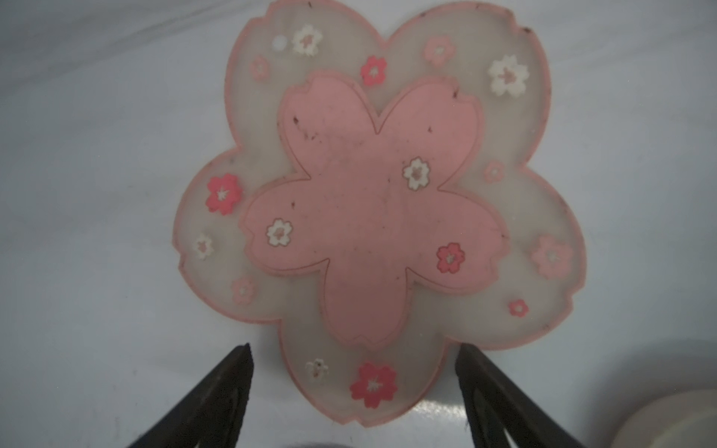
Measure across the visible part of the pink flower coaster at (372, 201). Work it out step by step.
Actual size ≈ 14.3 cm
Edges: (174, 244), (530, 170)
Apparent size = √((530 − 174)² + (244 − 170)²) = 364 px
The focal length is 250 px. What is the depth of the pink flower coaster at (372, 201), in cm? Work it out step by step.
Depth = focal length × actual size ÷ apparent size = 250 × 14.3 ÷ 364 = 9.8 cm
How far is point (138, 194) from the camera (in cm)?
10.5
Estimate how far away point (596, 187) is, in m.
0.09
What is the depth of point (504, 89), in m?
0.09
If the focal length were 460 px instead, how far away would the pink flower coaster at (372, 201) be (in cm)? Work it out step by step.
Depth = focal length × actual size ÷ apparent size = 460 × 14.3 ÷ 364 = 18.1 cm
